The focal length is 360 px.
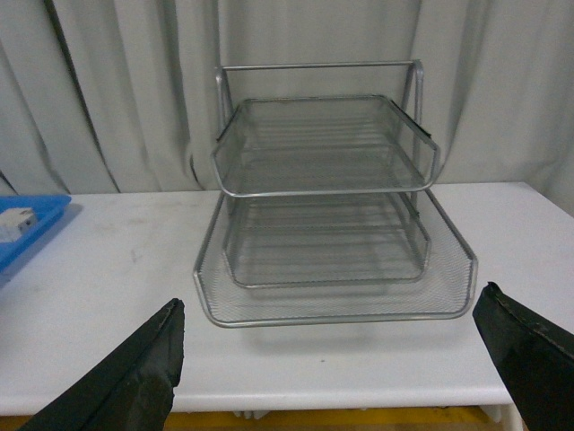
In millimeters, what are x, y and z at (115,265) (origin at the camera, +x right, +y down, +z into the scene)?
(-264, 70, 545)

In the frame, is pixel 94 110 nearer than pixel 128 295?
No

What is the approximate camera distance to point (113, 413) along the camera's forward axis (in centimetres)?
6.5

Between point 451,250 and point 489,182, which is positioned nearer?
point 451,250

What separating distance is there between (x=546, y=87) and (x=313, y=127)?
1.323 feet

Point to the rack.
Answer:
[323, 180]

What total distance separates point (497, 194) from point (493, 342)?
701 mm

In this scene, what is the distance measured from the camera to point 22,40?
0.574 meters

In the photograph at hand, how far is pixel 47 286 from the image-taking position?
508 millimetres

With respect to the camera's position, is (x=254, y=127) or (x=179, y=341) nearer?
(x=179, y=341)

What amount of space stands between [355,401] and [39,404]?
0.319 m

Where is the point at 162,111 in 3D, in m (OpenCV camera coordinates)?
(-0.227, -0.197, 0.647)

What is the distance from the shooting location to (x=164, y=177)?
728 millimetres

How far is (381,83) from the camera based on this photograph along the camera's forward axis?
2.029 feet

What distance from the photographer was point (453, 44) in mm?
586

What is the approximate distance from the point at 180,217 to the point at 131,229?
87 millimetres

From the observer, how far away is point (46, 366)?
396 millimetres

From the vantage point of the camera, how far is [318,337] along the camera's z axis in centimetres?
41.6
